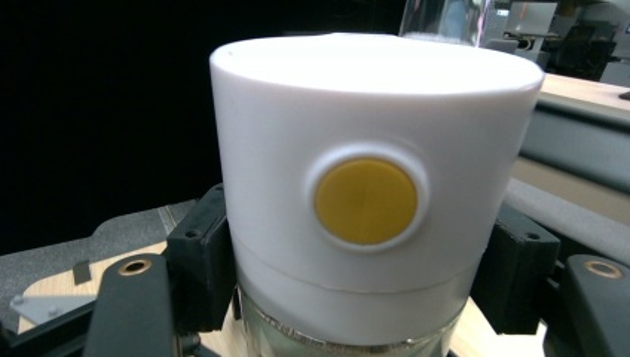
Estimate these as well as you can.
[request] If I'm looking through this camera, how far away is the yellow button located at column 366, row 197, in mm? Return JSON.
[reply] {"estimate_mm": 50}
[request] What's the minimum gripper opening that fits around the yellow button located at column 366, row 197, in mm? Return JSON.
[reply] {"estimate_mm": 16}
